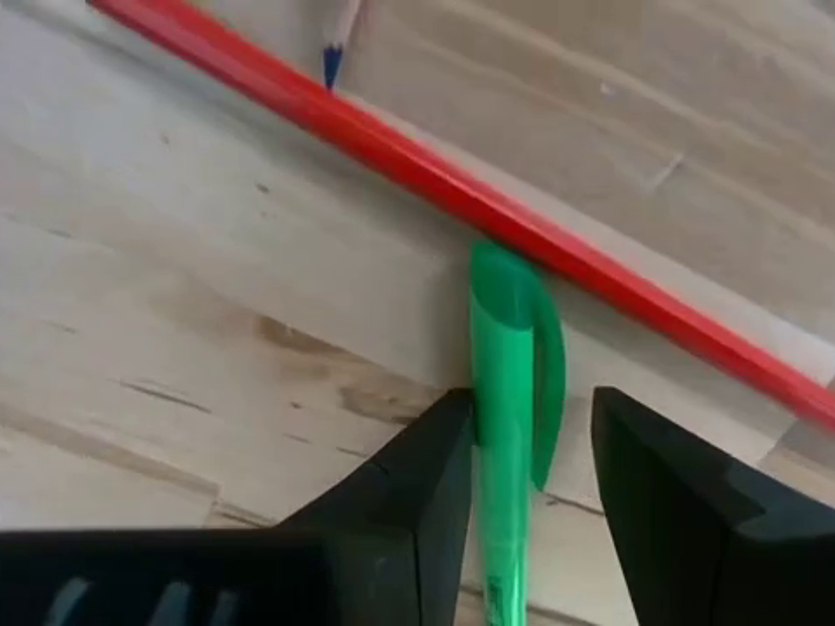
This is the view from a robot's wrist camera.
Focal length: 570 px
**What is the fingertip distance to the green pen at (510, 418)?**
0.6 cm

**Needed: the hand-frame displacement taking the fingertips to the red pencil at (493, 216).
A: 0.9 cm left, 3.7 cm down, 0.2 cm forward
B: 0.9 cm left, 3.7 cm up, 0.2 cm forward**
B

